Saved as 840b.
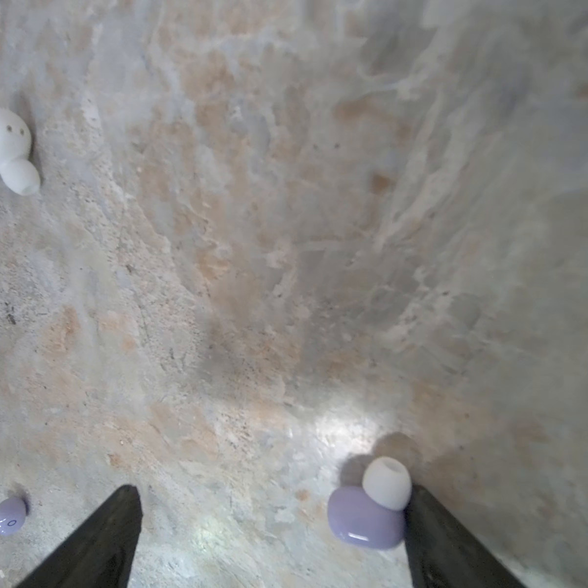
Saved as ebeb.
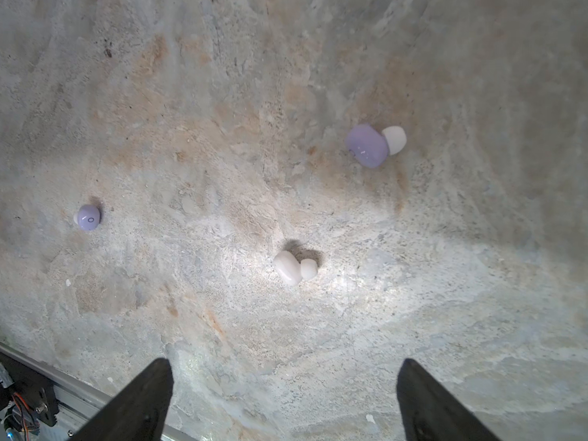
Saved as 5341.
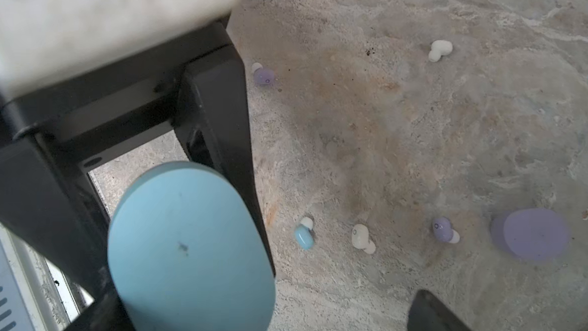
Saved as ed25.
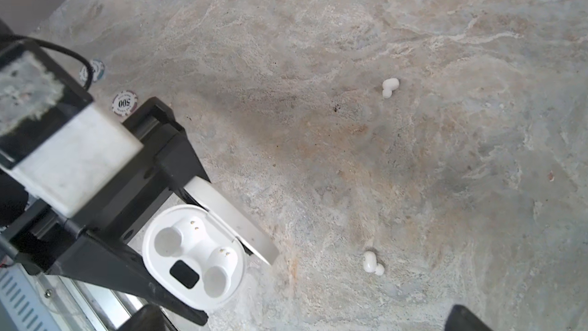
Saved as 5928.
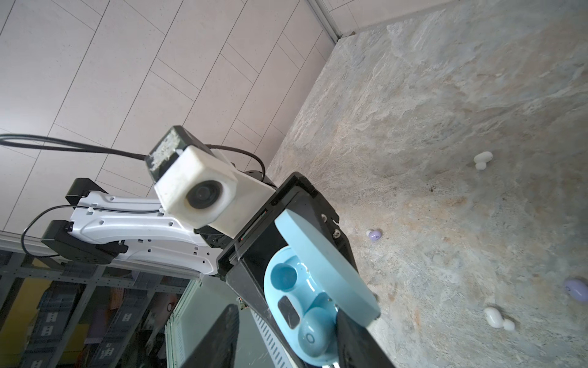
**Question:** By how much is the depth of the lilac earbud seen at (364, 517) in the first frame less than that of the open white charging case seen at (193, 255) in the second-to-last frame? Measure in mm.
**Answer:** 72 mm

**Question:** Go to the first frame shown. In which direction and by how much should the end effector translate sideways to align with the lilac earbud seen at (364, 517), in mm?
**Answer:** 29 mm right

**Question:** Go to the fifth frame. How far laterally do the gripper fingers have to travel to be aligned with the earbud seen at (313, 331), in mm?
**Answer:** 15 mm right

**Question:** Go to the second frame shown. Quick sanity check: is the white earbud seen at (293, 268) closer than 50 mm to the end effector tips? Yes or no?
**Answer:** no

